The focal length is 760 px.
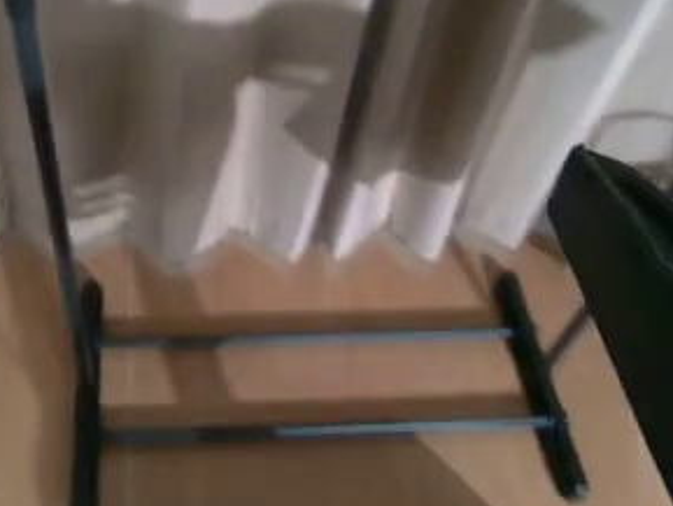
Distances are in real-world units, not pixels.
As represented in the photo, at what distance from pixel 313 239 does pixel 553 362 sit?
0.455 m

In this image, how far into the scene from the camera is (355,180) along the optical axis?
4.050ft

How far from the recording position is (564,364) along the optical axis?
1407mm

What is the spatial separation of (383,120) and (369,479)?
55.5 centimetres

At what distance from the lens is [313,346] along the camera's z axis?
1.342 m

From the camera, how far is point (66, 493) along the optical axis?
1.126 m

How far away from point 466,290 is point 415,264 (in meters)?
0.103

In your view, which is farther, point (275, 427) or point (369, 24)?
point (275, 427)

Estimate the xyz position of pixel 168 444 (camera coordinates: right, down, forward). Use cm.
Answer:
(-26.7, 30.1, 119.5)

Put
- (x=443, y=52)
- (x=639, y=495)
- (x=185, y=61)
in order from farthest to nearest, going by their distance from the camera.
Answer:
1. (x=639, y=495)
2. (x=443, y=52)
3. (x=185, y=61)

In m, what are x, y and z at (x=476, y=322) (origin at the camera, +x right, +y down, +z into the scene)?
(0.243, 0.123, 1.427)

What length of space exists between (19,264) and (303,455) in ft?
2.005

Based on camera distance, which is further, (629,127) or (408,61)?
(629,127)

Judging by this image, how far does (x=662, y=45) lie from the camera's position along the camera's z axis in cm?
121.3

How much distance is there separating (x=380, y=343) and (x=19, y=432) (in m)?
0.622

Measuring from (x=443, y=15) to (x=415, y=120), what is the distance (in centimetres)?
20.9

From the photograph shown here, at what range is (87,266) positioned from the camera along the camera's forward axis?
1353mm

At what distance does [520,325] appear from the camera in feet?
4.607

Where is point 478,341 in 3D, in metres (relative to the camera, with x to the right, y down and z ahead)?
(0.243, 0.153, 1.407)

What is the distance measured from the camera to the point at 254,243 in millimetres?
1428

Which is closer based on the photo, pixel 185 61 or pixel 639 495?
pixel 185 61

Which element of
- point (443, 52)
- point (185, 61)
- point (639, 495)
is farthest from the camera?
point (639, 495)

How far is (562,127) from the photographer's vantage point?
1.246 m
